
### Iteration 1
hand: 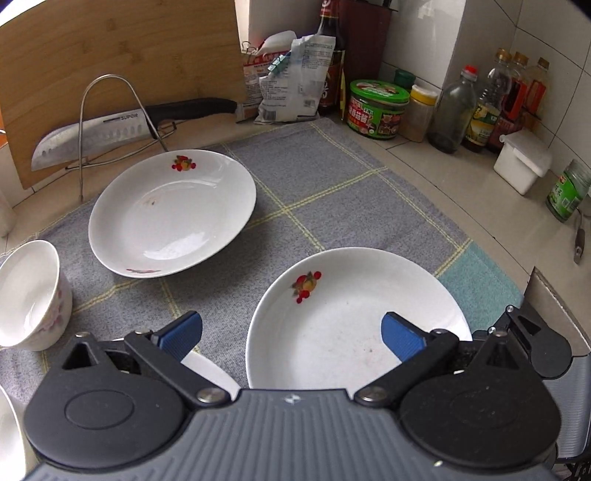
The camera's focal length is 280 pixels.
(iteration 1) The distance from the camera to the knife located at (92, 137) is 258 millimeters.

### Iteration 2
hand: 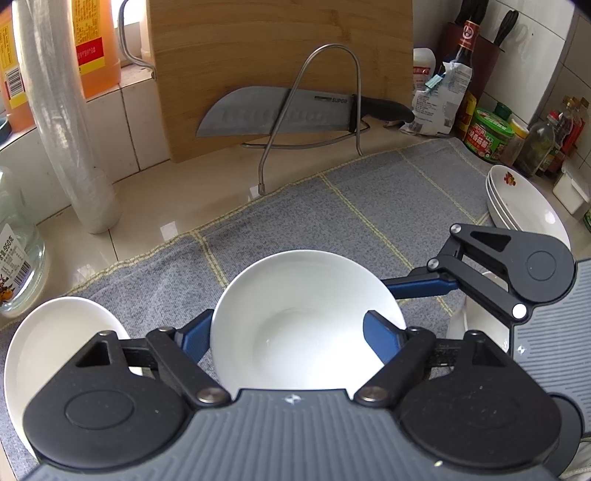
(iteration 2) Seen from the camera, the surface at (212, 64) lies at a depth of 182 millimeters.

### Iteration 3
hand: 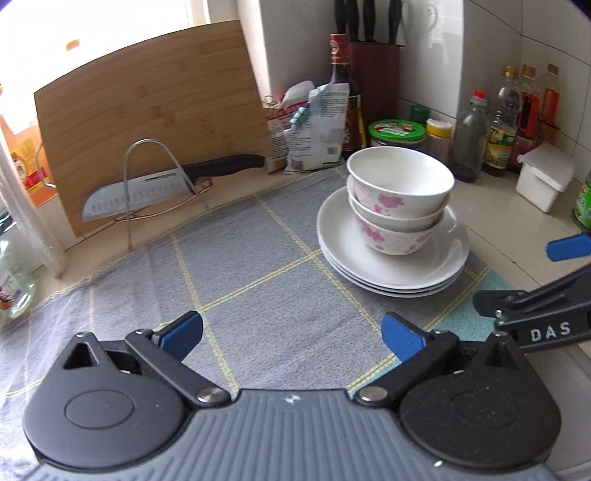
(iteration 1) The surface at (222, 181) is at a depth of 300 millimeters.
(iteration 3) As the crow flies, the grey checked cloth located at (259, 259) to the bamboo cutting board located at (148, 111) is 273 millimeters.
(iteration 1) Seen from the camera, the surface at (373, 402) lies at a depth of 57 millimeters.
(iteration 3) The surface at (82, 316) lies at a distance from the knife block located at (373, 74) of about 628 millimeters.
